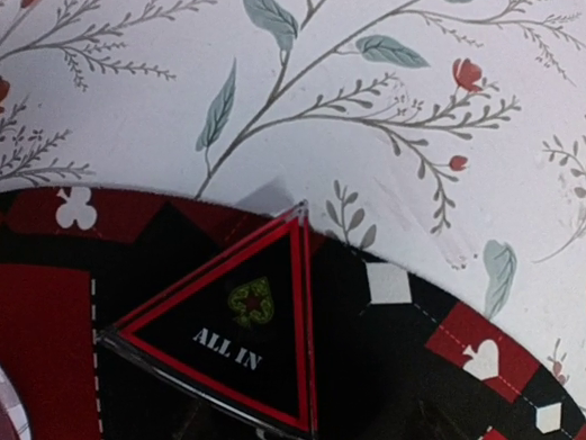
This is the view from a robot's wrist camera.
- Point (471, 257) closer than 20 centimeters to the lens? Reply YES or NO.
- YES
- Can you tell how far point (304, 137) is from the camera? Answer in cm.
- 10.7 centimeters
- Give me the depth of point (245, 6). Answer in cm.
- 10.8 centimeters
